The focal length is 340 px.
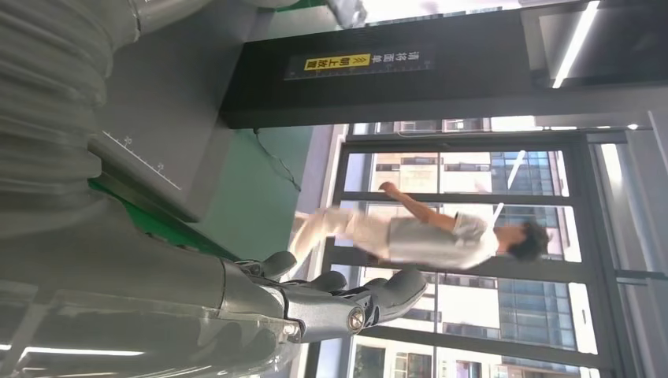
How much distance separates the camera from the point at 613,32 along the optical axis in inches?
14.01

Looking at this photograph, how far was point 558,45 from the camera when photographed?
36.7 cm

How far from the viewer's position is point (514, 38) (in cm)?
38.5

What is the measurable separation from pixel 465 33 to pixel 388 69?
10.2cm

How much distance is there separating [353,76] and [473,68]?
13.9 cm

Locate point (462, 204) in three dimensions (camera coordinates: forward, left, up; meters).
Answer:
(2.033, -0.780, -0.065)

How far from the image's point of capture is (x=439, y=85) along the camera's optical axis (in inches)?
15.02

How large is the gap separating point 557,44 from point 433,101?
0.15 m

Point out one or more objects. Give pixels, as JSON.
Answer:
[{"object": "person", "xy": [424, 236]}]

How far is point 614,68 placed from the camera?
33.8 cm

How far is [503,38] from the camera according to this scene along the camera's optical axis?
0.39m

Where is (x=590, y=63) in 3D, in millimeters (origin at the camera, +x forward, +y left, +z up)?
(347, -267, 135)

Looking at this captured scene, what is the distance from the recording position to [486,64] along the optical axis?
0.38 metres

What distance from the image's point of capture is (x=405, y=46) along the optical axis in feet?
1.38

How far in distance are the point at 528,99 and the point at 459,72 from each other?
0.08 metres
